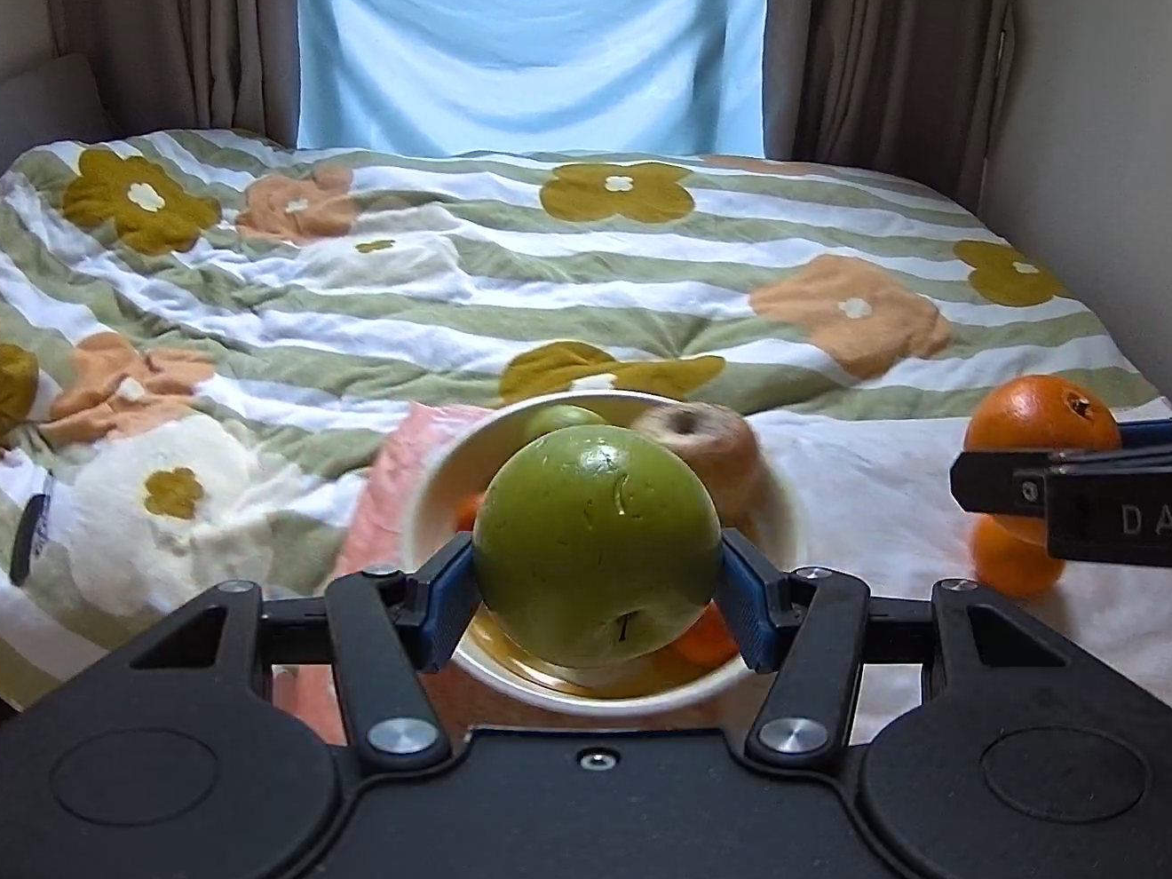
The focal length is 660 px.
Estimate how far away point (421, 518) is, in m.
0.32
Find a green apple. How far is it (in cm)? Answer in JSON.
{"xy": [594, 533], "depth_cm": 11.5}
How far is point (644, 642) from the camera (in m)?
0.12
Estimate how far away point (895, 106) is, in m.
1.31
